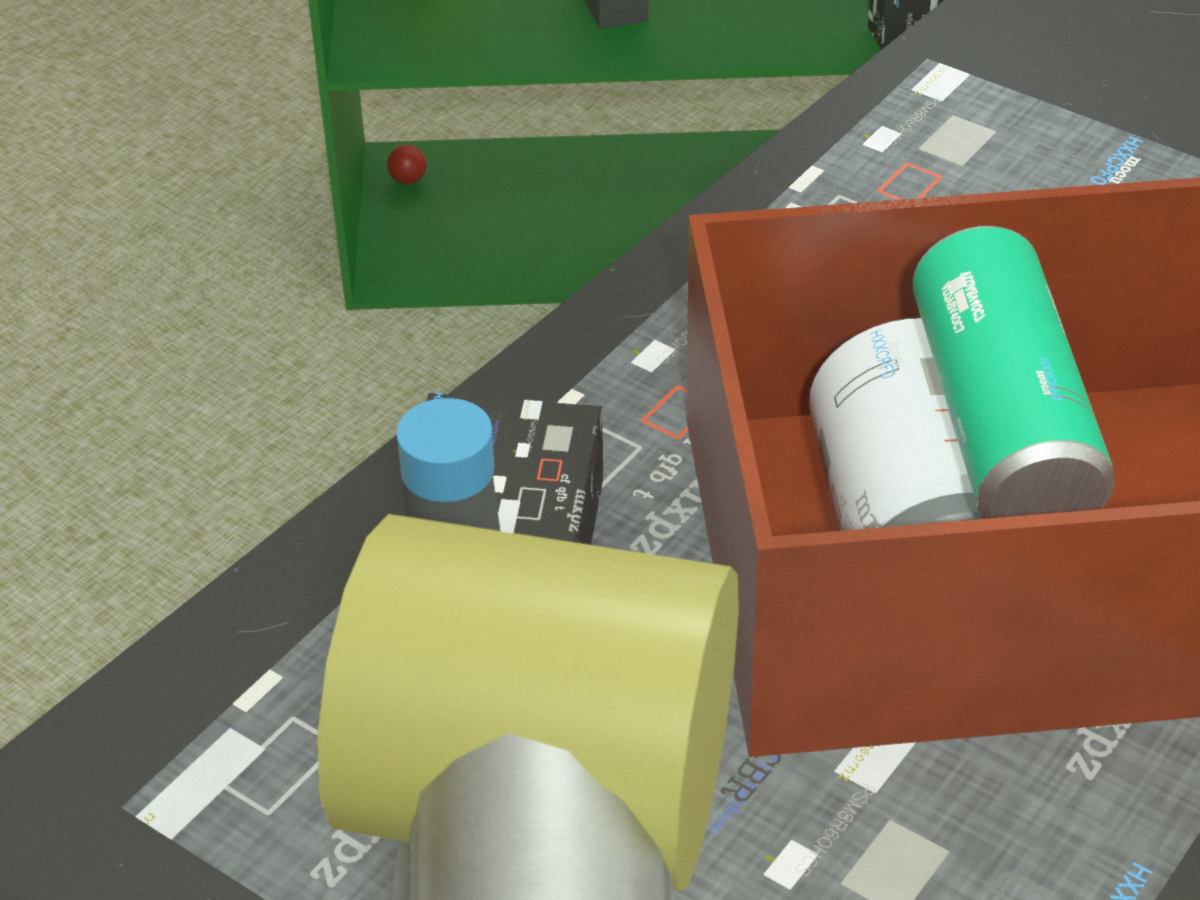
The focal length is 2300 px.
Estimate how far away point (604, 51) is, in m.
2.184
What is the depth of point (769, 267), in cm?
100.1
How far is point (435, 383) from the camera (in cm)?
226.0
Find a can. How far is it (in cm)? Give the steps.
Pixel: (1010, 377)
Endpoints: (944, 395), (1072, 357)
Apparent size = sqrt((1072 - 944)^2 + (395 - 357)^2) = 134 px
Physical size ≈ 5.2 cm
Depth = focal length * physical size / apparent size = 2300 * 5.2 / 134 = 89.3 cm
